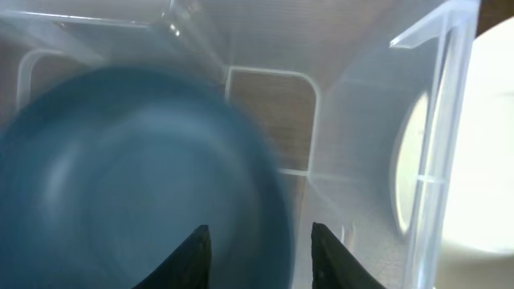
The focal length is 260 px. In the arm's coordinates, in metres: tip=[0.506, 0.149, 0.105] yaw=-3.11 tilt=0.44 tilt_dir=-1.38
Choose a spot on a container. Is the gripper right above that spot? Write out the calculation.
Container: at (327, 65)
Where the gripper would land: (265, 189)
Gap right in the picture ≈ 0.046 m
Gap up in the picture ≈ 0.096 m
Picture right, in the arm's axes = (cos(yaw), sin(yaw)) = (cos(-3.11), sin(-3.11)) = (-1.000, -0.032)
Picture up, in the arm's axes = (-sin(yaw), cos(yaw)) = (0.032, -1.000)
Move = gap right * picture right + gap up * picture up = 0.046 * (-1.000, -0.032) + 0.096 * (0.032, -1.000) = (-0.043, -0.097) m
New position = tip + move = (0.506, 0.149) + (-0.043, -0.097) = (0.463, 0.052) m
Length of the move = sqrt((-0.043)^2 + (-0.097)^2) = 0.106 m
Lined up (within 0.02 m)? 0.106 >= 0.02, so no
